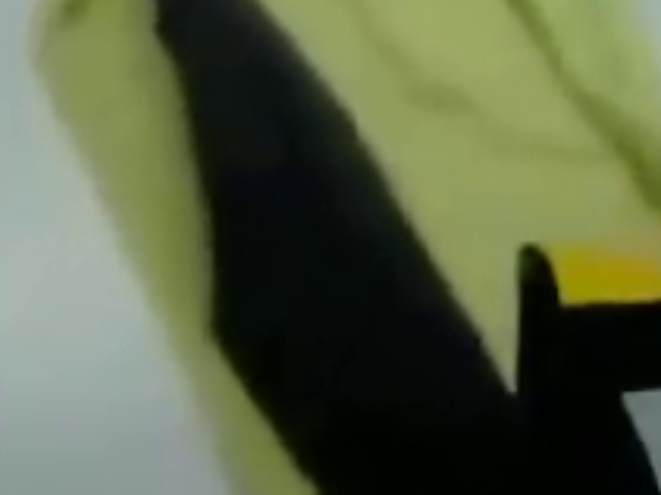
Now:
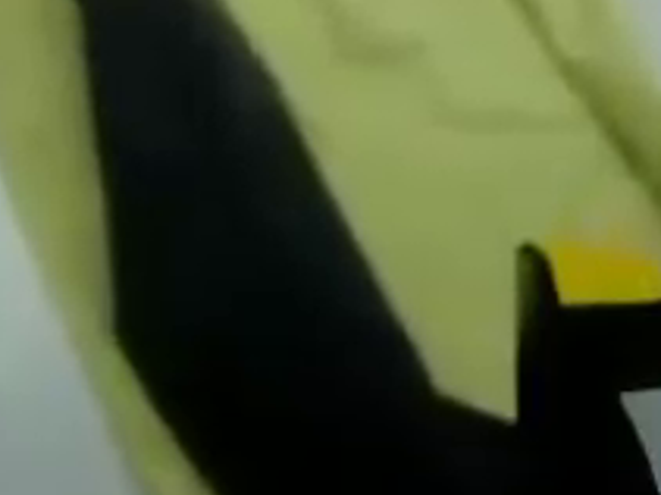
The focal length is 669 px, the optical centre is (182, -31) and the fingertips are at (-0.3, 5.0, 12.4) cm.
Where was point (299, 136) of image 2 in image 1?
[368, 159]
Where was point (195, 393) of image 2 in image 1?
[289, 389]
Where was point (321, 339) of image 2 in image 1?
[399, 334]
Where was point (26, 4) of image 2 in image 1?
[121, 48]
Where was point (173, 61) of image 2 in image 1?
[264, 101]
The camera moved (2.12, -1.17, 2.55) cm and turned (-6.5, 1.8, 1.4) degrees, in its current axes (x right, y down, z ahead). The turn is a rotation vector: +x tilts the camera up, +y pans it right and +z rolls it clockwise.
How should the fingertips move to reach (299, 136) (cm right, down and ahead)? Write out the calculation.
Same point in image 1: (368, 159)
Lens distortion: too large to triangulate
Depth by eye ≈ 18.8 cm
Right of the camera ≈ 3.4 cm
Down from the camera ≈ 4.8 cm
From the fingertips = (right, down, depth) - fingertips = (3.4, 4.8, 18.8) - (-0.3, 5.0, 12.4) = (3.7, -0.2, 6.4) cm
Would closing now pinch that exact spot? no
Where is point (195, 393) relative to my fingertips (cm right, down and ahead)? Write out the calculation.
Same point in image 1: (289, 389)
Lens distortion: noticeable, but triangulation still works here
Without the rotation = (289, 389) rotated by (6.5, -1.8, -1.4) degrees = (270, 286)
Parallax in y = 286 - 393 = -107 px
Pixels from centre = 286 - (-31) = 317 px
Depth = (focal length · move down - pixels from centre · move ahead) / parallax = (669 · (-1.17) - 317 · 2.55) / (-107) = (-782.73 - 808.35) / (-107) = -1591.08 / (-107) = 14.9 cm
Right of the camera ≈ 0.3 cm
Down from the camera ≈ 11.1 cm
From the fingertips = (right, down, depth) - fingertips = (0.3, 11.1, 14.9) - (-0.3, 5.0, 12.4) = (0.6, 6.1, 2.5) cm
Would closing now pinch that exact spot? no
